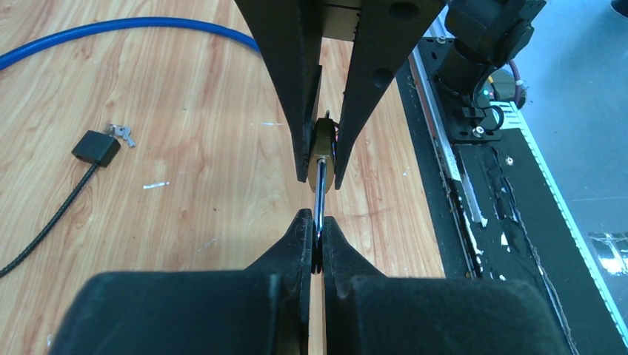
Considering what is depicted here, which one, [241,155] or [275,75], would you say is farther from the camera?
[241,155]

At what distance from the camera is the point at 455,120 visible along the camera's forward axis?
0.412 metres

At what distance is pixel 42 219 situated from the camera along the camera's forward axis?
30.9cm

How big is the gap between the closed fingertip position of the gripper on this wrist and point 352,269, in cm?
6.7

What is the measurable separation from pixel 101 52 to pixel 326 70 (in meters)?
0.307

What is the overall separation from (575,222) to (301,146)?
368 millimetres

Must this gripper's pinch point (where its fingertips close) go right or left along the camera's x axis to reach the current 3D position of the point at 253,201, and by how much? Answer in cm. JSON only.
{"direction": "left", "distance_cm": 6.9}

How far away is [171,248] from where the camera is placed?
0.307 meters

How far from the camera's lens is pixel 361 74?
115 mm

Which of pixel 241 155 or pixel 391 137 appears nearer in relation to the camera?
pixel 241 155

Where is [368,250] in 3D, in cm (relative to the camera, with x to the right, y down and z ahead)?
(4.9, 7.0, 32.3)

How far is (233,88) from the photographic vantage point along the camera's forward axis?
0.417 metres

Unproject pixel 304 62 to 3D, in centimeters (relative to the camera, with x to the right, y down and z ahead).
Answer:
(-0.5, -4.2, 11.5)

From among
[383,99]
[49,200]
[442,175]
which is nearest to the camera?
[49,200]

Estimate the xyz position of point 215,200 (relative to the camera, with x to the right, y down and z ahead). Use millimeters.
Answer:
(-110, 20, 336)

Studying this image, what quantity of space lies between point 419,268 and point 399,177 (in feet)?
0.349

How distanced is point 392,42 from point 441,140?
0.334m

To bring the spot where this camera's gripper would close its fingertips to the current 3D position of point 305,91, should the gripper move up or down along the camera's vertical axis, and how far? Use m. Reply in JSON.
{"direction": "up", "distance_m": 0.054}

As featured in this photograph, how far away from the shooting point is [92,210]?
318 millimetres

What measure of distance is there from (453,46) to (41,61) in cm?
53.0

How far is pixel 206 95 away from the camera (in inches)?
15.97

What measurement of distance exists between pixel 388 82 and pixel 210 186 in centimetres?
27.0

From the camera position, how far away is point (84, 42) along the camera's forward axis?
1.425ft

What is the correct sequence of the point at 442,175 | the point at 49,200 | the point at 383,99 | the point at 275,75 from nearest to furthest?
the point at 275,75, the point at 49,200, the point at 442,175, the point at 383,99

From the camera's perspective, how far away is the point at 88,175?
0.327 m

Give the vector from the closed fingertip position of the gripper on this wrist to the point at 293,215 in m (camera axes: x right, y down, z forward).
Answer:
(-0.026, 0.018, 0.186)

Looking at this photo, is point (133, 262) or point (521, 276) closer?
point (133, 262)
